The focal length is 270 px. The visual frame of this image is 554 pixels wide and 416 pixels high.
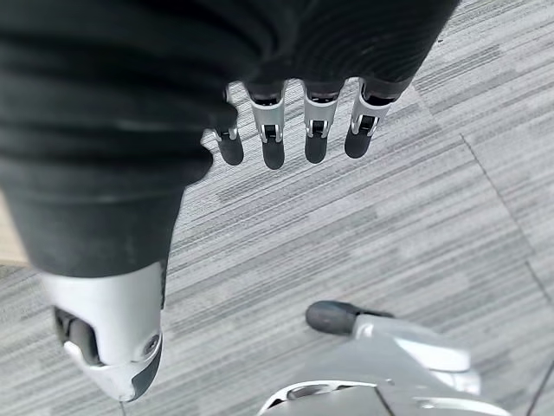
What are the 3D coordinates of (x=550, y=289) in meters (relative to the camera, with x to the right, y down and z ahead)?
(0.529, 0.125, 0.495)

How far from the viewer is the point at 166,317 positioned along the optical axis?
2.031ft

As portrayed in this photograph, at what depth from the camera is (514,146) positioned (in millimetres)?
554

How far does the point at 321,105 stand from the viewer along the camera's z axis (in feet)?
0.478

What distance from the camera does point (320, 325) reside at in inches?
21.47

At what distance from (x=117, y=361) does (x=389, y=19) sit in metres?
0.122

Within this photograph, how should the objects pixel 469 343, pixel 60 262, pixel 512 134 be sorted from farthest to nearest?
1. pixel 512 134
2. pixel 469 343
3. pixel 60 262

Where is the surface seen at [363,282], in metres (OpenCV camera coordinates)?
(0.205, 0.124, 0.556)

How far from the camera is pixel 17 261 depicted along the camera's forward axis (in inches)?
22.82

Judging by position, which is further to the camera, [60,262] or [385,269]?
[385,269]

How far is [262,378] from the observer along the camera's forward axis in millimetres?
561

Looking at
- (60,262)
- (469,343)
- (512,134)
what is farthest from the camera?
(512,134)

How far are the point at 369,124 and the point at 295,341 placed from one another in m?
0.505

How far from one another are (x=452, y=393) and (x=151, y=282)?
0.425ft

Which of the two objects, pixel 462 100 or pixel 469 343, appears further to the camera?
pixel 462 100

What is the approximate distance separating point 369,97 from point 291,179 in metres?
0.498

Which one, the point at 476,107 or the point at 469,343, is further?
the point at 476,107

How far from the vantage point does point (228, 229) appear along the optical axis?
632 mm

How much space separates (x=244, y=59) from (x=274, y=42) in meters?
0.011

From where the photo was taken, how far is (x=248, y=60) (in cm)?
6.6

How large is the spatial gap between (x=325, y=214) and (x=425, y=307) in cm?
26.1

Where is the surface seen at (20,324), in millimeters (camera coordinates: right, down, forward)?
(-615, 261, 686)

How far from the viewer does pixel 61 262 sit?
61 mm
